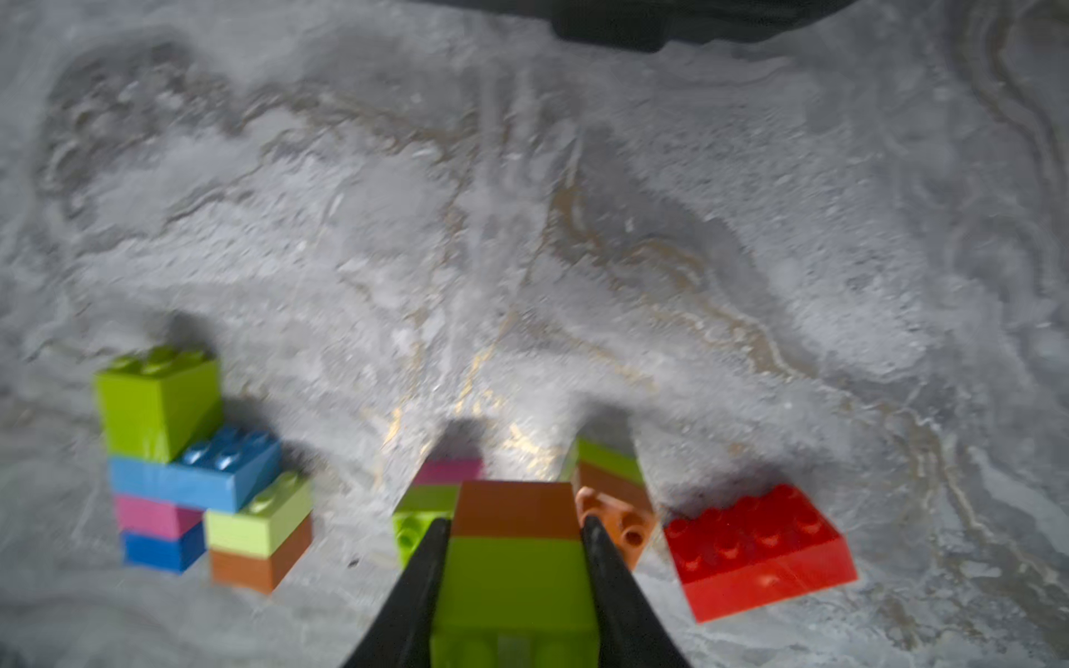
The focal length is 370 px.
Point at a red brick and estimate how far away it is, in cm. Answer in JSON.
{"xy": [758, 549], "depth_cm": 15.3}
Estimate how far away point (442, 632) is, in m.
0.067
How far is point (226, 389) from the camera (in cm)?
19.5
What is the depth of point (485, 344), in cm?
17.4
